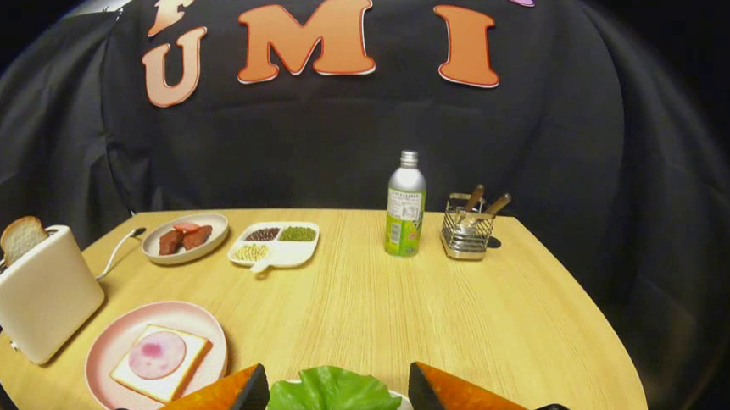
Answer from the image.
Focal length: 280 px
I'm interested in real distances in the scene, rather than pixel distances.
1. What's the as-the-crow-flies distance from point 134,114 to point 210,360? Tell me briefly.
Just about 111.2 centimetres.
2. What's the depth of point 491,329 in this frame? Tell me briefly.
Maybe 30.3 centimetres.
3. From where this photo was taken, how far away is point 527,107? Tell me briefly.
61.9 centimetres or so.
4. Which is at less depth: point 210,360 or point 428,193? Answer in a sentence.
It looks like point 210,360 is nearer.
5. Distance of point 256,353 from the lens? Answer in a sentence.
That's 25.6 centimetres.
6. Am I right that point 134,114 is closer to the camera than point 409,91, or not? (yes/no)
No.
7. Any idea how far point 527,107 is from point 409,91? Tell me briefly.
Approximately 32.2 centimetres.
